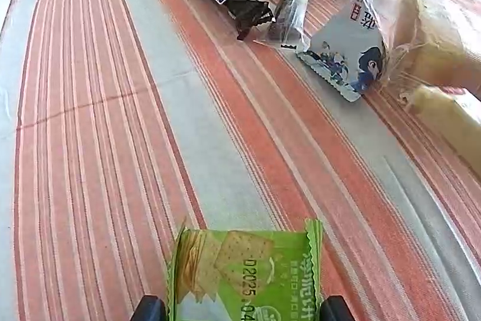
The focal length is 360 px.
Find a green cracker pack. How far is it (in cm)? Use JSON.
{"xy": [245, 298], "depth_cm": 11.1}
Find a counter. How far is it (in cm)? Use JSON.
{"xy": [95, 136], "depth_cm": 17.0}
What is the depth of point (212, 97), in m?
0.18
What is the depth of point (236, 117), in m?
0.18
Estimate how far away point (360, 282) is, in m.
0.13
